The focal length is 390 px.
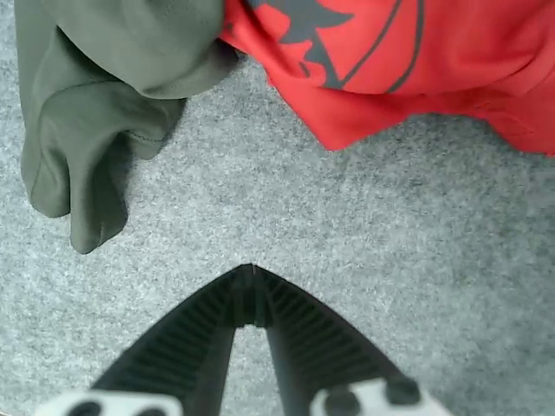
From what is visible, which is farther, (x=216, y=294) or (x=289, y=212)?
(x=289, y=212)

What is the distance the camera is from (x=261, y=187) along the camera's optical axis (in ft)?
0.761

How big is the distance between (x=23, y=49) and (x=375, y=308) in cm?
24.5

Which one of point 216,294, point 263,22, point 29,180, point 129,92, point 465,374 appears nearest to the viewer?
point 216,294

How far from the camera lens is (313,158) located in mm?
226

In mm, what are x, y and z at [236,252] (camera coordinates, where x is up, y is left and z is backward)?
(-27, 25, -242)

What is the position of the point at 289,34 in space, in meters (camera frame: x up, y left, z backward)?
(0.077, -0.006, -0.173)

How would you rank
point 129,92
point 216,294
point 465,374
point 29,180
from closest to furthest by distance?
point 216,294
point 129,92
point 29,180
point 465,374

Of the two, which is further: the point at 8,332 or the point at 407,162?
the point at 8,332

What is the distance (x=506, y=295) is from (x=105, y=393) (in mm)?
237

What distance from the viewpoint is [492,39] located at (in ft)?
0.546

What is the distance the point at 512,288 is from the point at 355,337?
0.616 ft

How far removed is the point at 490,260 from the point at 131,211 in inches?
8.60

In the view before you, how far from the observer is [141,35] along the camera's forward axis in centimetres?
14.6

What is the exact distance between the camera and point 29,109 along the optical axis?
207 millimetres

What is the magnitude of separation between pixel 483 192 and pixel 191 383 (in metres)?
0.203

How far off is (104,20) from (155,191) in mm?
106

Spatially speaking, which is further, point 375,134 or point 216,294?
point 375,134

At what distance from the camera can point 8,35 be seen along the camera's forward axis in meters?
0.221

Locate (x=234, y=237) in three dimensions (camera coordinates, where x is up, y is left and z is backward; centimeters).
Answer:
(-1.7, 2.6, -24.0)

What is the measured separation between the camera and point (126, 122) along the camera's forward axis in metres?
0.192

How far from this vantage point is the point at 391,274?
0.238 m

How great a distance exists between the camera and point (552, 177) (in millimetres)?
221
